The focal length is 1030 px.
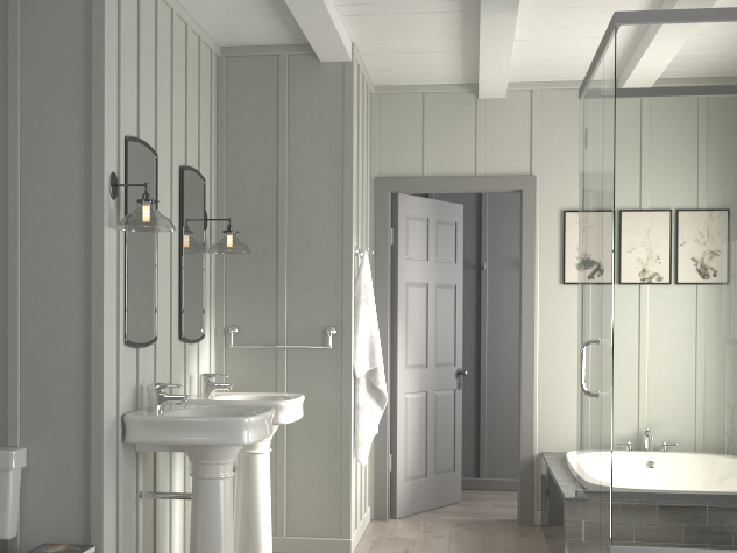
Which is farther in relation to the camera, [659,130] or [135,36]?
[135,36]

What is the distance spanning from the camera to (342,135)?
18.5ft

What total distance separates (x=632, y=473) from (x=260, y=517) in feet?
6.79

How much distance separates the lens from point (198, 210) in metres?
5.24

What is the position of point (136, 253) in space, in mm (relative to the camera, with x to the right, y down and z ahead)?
(-966, -97, 4266)

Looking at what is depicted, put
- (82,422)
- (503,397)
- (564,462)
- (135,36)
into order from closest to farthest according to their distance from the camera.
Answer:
(82,422) < (135,36) < (564,462) < (503,397)

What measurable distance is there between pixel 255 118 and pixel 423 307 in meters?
1.88

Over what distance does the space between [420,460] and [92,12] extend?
390 cm

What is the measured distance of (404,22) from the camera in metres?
5.26

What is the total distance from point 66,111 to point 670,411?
2.49 metres

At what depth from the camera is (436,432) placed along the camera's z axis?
698 cm

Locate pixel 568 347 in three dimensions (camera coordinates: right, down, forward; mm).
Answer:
(1250, 447, 6474)

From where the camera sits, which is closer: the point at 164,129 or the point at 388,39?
the point at 164,129

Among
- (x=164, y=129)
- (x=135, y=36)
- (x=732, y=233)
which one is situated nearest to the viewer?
(x=732, y=233)

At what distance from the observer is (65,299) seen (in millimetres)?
3931

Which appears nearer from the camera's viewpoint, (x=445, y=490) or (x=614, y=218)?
(x=614, y=218)

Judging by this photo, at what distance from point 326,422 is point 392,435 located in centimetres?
113

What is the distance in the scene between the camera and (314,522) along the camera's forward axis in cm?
556

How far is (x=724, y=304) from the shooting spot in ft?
11.8

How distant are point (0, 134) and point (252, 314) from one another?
1.99 metres

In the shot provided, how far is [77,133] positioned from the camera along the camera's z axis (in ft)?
13.0

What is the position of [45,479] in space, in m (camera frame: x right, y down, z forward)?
(-1.25, 0.79, 3.91)

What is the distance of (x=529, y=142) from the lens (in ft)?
21.5
